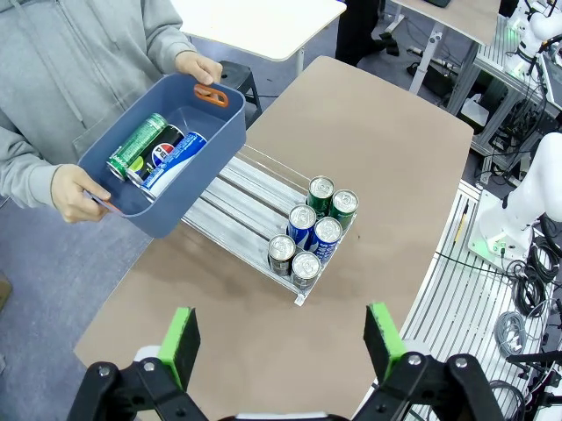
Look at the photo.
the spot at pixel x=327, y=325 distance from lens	0.639 metres
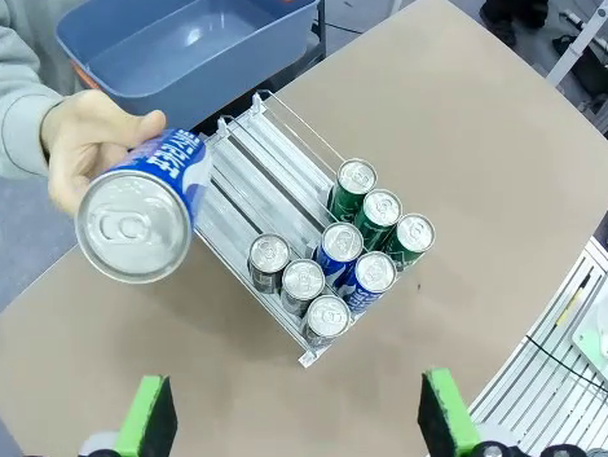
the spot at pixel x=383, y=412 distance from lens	0.631 metres
